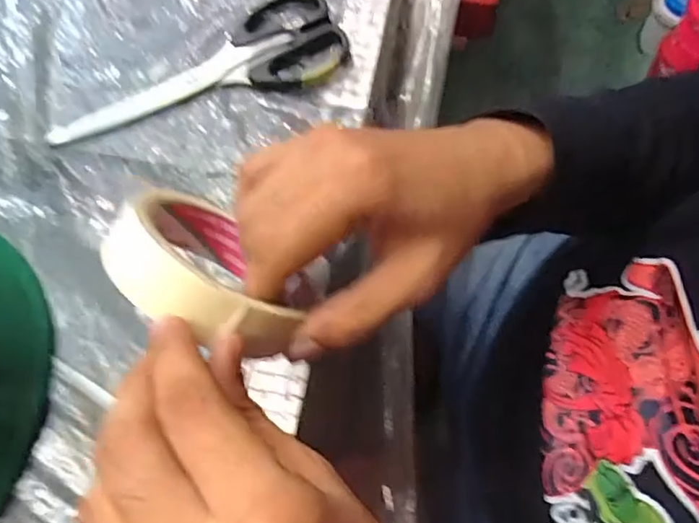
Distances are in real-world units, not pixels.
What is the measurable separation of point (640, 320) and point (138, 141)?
0.347m

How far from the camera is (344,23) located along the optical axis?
39.9 cm

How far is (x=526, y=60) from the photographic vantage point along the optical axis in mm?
1715

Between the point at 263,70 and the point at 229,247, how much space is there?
0.490 feet

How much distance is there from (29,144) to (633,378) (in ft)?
1.346

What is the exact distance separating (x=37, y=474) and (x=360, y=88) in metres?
0.296

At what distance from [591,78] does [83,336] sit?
5.067 feet

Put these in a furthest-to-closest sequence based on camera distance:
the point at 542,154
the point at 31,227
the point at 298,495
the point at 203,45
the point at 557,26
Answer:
the point at 557,26, the point at 203,45, the point at 31,227, the point at 542,154, the point at 298,495

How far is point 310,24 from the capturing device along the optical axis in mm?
390

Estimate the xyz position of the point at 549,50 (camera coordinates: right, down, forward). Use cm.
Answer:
(62.2, -65.7, 171.6)

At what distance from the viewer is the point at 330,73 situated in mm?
382

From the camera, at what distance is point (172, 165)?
367 mm

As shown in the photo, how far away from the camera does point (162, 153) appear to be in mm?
370

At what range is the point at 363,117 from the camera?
378 millimetres

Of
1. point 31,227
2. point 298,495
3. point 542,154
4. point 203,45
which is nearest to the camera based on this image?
point 298,495

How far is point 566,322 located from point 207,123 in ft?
0.913

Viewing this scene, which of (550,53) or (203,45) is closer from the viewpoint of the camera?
(203,45)

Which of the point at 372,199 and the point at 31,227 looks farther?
the point at 31,227

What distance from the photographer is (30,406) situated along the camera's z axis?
30.8 centimetres

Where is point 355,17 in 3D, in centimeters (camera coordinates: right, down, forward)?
(0.5, -17.4, 40.2)

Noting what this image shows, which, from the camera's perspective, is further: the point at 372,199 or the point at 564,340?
the point at 564,340

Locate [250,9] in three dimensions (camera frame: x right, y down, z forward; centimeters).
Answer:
(-7.1, -18.1, 41.0)

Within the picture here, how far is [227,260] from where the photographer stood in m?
0.291
